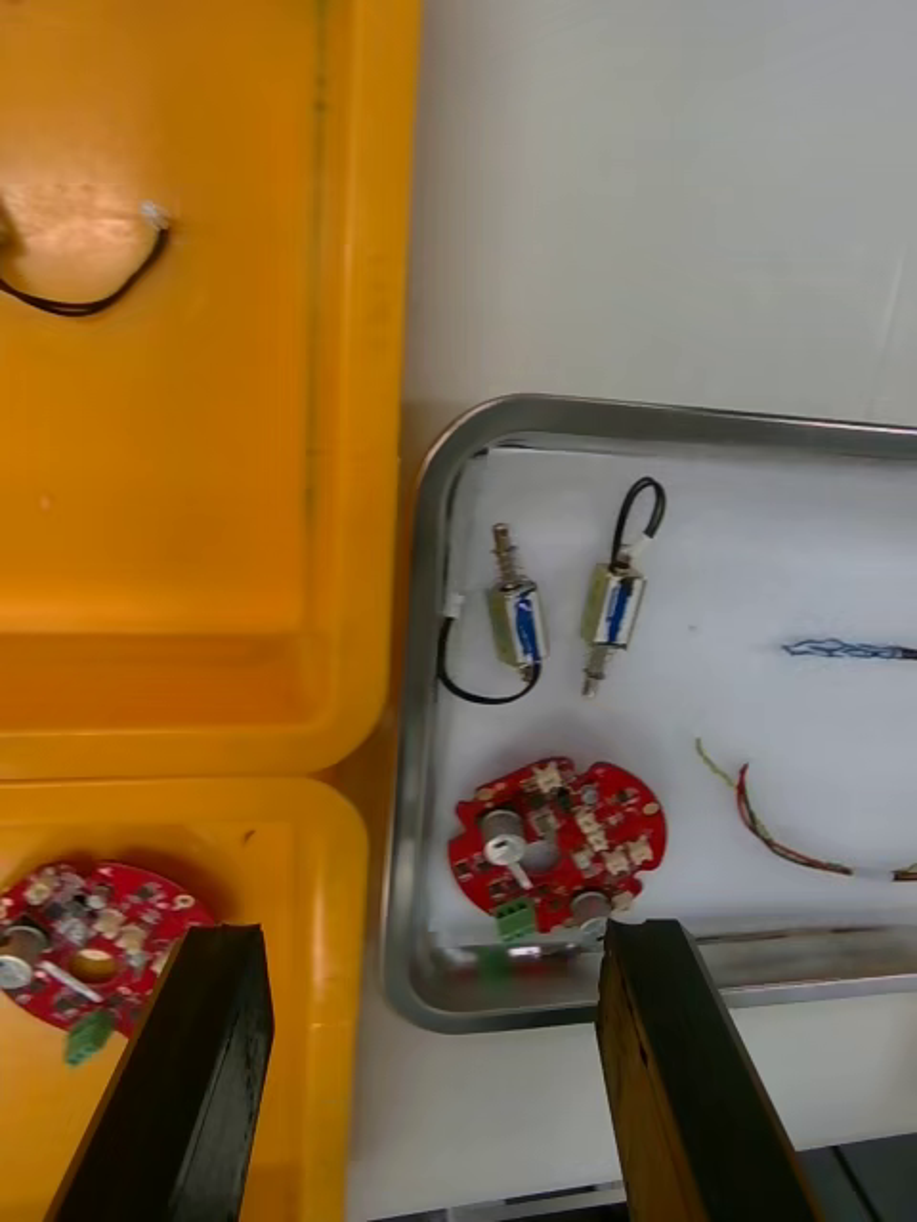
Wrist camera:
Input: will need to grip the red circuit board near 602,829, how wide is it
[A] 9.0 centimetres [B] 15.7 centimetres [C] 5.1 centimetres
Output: A
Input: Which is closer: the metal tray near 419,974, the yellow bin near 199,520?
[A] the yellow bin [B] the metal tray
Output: A
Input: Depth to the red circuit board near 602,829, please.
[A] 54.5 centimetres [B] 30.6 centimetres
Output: B
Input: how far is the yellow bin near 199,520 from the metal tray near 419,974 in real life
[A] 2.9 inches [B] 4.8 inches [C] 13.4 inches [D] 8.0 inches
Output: D
